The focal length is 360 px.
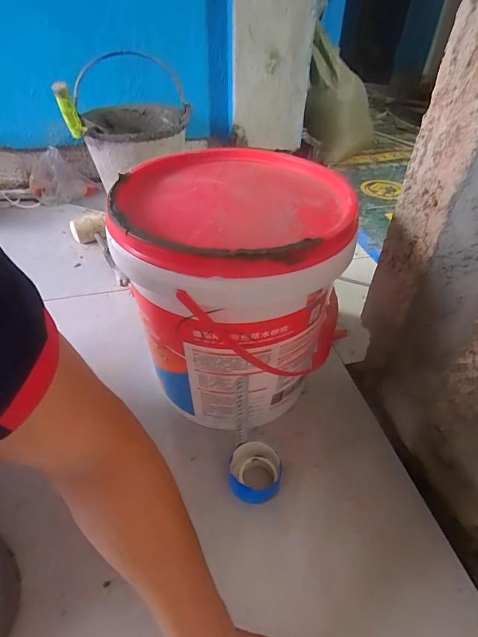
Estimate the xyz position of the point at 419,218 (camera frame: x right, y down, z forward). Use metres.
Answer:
(0.216, -0.120, 0.432)

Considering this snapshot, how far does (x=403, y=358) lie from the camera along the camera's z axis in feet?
1.655

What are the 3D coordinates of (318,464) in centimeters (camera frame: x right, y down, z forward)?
(12.1, 22.2, 55.1)

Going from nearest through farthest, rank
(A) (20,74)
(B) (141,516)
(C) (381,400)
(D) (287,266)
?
(B) (141,516)
(D) (287,266)
(C) (381,400)
(A) (20,74)

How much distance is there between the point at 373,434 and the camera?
1.848 ft

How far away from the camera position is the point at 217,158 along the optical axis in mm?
544

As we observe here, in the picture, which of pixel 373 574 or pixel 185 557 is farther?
pixel 373 574

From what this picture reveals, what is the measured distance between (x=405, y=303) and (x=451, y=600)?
36.2 cm

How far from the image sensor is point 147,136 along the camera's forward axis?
0.883 m

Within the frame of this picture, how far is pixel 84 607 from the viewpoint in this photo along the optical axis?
0.423m

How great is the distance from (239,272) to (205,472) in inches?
13.93

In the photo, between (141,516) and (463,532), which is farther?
(463,532)

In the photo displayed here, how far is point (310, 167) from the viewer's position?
52.1cm

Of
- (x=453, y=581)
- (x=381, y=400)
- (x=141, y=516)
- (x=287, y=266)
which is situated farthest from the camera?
(x=381, y=400)

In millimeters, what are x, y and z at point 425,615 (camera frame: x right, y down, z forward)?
(218, 347, 421)

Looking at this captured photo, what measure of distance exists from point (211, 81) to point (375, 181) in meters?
0.650

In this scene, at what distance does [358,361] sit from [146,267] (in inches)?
18.74

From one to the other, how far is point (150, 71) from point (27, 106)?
0.412 meters

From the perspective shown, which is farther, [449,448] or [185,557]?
[449,448]

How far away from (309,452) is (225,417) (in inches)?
5.61

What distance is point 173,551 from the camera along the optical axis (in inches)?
11.92

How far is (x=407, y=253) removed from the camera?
1.526ft

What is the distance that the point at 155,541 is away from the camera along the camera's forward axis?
0.987 feet
